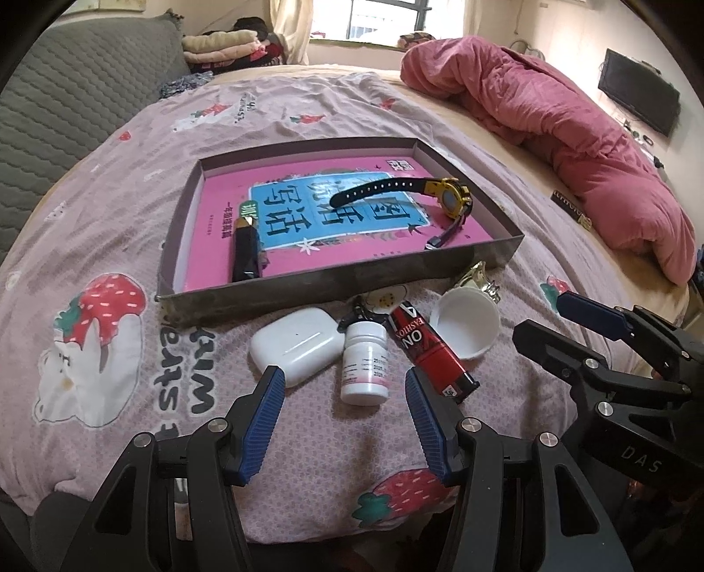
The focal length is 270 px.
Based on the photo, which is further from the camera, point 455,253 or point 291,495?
point 455,253

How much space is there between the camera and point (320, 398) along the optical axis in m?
0.157

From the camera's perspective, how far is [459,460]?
6.5 centimetres

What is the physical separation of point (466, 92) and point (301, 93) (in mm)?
571

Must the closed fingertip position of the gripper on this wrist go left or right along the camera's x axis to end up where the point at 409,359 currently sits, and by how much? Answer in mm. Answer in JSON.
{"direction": "right", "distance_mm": 42}

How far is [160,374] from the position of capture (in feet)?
0.476

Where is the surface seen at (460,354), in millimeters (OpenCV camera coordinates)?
(76, 36, 170)

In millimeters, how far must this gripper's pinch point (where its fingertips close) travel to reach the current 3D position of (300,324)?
53

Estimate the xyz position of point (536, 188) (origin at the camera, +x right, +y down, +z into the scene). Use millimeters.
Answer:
(368, -221, 402)

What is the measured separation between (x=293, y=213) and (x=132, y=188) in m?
0.265

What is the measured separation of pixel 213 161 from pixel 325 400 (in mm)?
305

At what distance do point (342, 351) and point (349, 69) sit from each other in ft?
5.254

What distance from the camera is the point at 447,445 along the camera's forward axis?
0.227ft

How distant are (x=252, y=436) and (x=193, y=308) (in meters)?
0.115

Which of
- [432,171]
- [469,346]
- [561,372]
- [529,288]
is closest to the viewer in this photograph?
[561,372]

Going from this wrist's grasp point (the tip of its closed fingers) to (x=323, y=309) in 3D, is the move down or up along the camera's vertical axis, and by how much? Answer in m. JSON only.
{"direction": "up", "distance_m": 0.029}

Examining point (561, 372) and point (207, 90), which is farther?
point (207, 90)

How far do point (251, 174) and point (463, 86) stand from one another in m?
0.840

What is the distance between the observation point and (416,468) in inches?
5.45

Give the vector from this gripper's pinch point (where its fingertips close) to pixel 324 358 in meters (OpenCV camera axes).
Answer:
(-0.013, 0.000, 0.030)

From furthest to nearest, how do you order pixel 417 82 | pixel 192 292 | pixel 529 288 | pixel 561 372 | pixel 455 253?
1. pixel 417 82
2. pixel 529 288
3. pixel 455 253
4. pixel 192 292
5. pixel 561 372

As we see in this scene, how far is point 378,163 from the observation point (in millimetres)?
325

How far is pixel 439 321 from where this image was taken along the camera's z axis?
0.596 feet

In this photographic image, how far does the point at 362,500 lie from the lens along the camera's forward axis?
13.0 cm

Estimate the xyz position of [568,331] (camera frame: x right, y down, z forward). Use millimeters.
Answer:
(208, 28, 193)

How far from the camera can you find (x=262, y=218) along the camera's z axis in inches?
9.45

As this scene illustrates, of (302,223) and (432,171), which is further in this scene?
(432,171)
